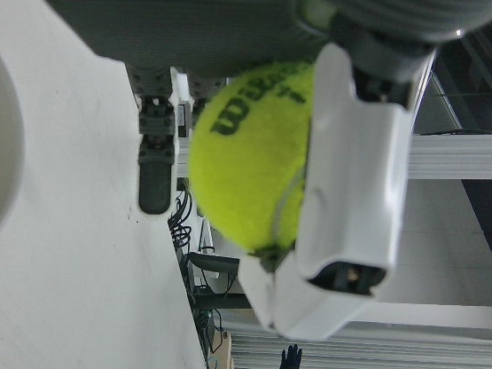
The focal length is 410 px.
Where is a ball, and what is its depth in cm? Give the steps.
Position in the image: (253, 131)
Edges: (239, 245), (257, 68)
Span in the image = sqrt((257 - 239)**2 + (245 - 68)**2) = 178 px
Actual span ~ 4.6 cm
Depth = focal length * actual span / span in the image = 410 * 4.6 / 178 = 10.6 cm
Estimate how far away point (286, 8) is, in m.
0.080
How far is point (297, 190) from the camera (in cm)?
10.1
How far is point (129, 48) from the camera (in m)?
0.096
